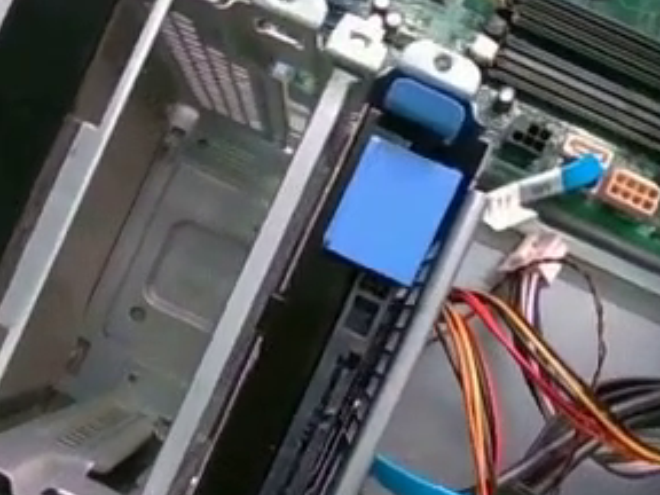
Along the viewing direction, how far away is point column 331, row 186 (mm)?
That's 198 mm.
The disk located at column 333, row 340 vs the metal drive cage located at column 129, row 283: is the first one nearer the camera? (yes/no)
Yes
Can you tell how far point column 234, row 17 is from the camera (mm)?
Looks like 205 mm.
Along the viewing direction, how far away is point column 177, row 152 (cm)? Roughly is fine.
35 cm, roughly.
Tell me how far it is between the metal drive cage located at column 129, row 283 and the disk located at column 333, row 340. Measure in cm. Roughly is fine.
Roughly 17 cm in a straight line.
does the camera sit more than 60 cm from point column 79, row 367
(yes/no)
No
